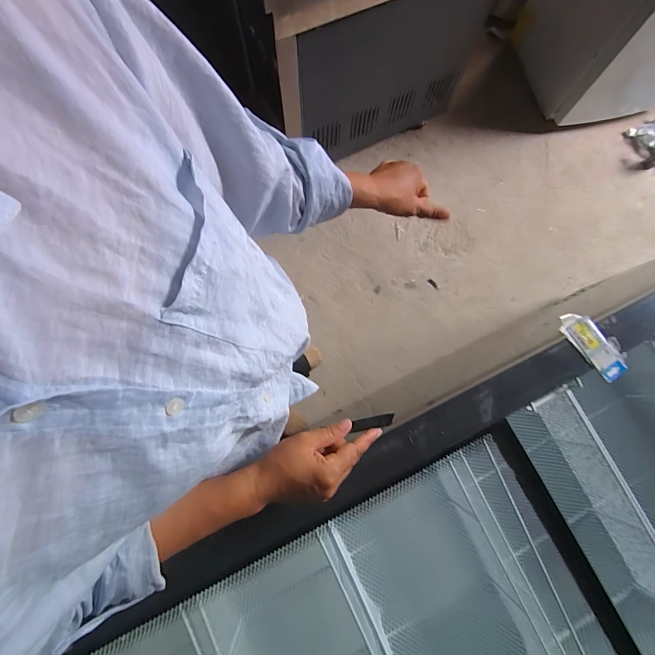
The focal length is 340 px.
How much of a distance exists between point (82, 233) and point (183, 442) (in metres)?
0.14

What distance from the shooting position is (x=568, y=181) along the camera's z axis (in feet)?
4.85

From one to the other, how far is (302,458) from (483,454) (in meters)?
0.64

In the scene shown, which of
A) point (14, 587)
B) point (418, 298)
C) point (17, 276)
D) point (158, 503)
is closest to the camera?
point (17, 276)

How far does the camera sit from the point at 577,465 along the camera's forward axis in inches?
31.17

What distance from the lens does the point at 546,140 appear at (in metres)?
1.51

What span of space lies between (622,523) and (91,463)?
0.99m

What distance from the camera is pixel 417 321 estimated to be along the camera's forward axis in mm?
1341

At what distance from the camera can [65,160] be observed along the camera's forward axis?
0.483 ft

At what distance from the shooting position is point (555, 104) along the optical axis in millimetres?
1504

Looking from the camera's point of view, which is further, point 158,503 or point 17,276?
point 158,503

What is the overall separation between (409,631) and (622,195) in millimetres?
1819

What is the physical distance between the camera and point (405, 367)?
1.29 metres

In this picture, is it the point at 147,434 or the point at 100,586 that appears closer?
the point at 147,434

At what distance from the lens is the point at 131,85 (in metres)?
0.17

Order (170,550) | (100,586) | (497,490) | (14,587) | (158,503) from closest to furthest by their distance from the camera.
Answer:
(14,587)
(158,503)
(100,586)
(170,550)
(497,490)

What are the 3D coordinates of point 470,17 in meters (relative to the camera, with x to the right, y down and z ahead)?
(0.477, -1.038, 1.142)

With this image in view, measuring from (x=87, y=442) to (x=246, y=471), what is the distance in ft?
0.72

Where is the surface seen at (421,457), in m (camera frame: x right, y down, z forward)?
(0.129, 0.178, 0.467)

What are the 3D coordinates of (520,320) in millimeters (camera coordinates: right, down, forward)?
(737, -26, 1303)

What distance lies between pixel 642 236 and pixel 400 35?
124.9 centimetres

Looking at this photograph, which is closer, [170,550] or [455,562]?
[170,550]

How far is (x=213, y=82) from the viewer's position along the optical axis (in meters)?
0.26
